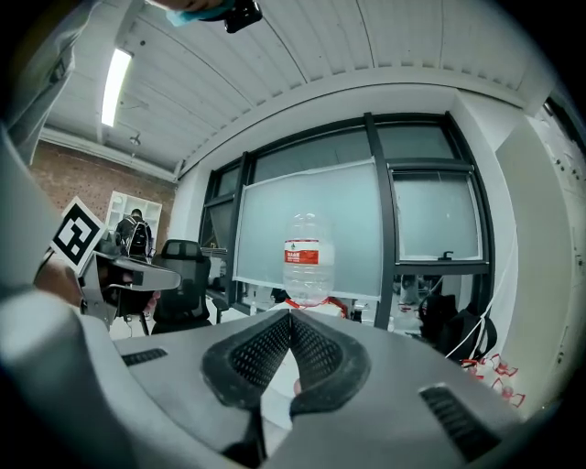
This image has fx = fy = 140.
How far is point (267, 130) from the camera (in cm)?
138.6
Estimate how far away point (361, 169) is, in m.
1.107
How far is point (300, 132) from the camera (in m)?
1.411
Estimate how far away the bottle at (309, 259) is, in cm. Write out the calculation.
Physical span: about 21.5 cm
Opposite edges: (284, 259), (334, 260)
Apparent span = sqrt((334 - 284)^2 + (260 - 259)^2) = 50 px
Distance = focal length * physical span / apparent span = 140 * 21.5 / 50 = 60.2 cm
